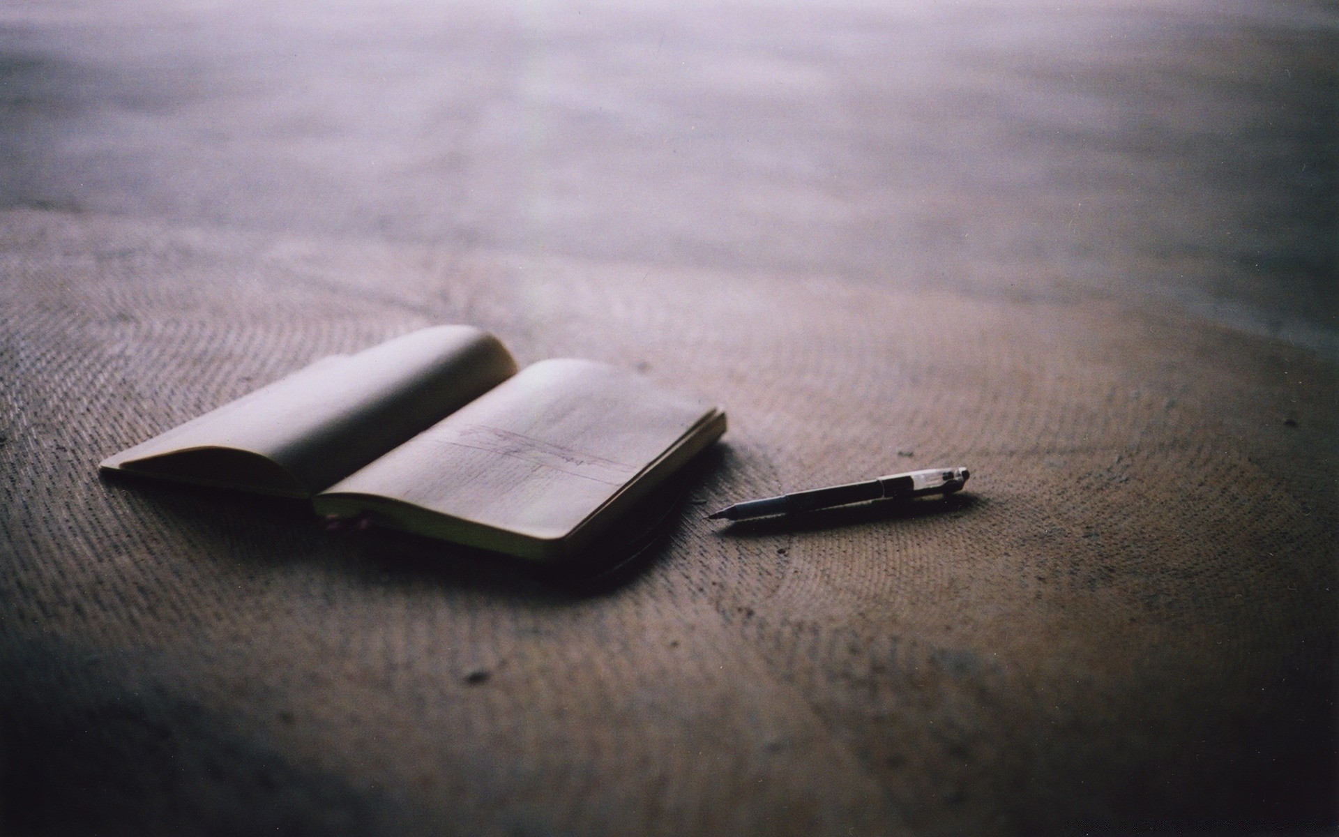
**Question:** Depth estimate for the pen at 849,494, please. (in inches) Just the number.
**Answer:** 25.2

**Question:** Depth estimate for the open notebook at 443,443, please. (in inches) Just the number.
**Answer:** 24.7

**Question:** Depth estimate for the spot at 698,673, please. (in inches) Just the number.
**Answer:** 20.4

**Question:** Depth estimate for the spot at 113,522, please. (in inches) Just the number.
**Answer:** 23.7

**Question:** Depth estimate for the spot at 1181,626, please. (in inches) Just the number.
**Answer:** 21.8

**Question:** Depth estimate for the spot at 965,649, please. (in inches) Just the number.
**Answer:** 21.1

